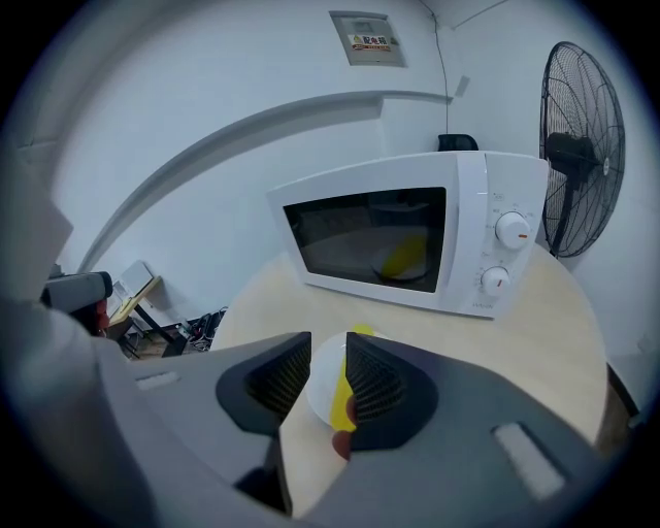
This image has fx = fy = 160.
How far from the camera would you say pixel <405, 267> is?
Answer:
The depth is 23.3 cm.
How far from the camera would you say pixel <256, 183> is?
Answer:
The depth is 98.3 cm.
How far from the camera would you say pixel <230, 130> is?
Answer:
The depth is 73.5 cm.
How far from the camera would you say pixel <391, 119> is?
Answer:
The depth is 83.3 cm.
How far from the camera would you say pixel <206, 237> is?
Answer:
The depth is 108.6 cm.
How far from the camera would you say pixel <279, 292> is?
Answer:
The depth is 42.6 cm.
